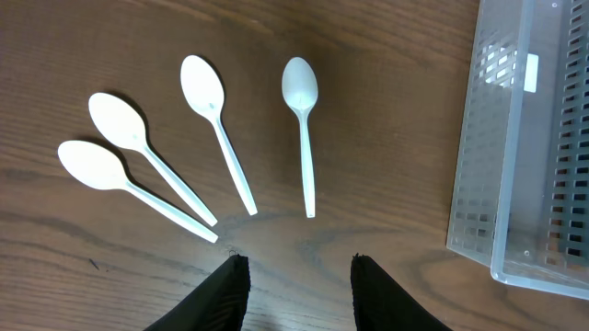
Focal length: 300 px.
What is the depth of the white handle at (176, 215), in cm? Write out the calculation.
True span ≈ 10.2 cm
Edges: (126, 185), (216, 239)
Span in pixels = √((216 − 126)² + (239 − 185)²) = 105 px
Depth = focal length × true span ÷ span in pixels = 300 × 10.2 ÷ 105 = 29.1 cm
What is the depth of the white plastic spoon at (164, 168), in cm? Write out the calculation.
True span ≈ 17.2 cm
Edges: (91, 95), (216, 220)
Span in pixels = √((216 − 91)² + (220 − 95)²) = 177 px
Depth = focal length × true span ÷ span in pixels = 300 × 17.2 ÷ 177 = 29.2 cm
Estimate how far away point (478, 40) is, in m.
0.327
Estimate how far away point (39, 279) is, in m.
0.279
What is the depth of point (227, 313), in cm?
7.5
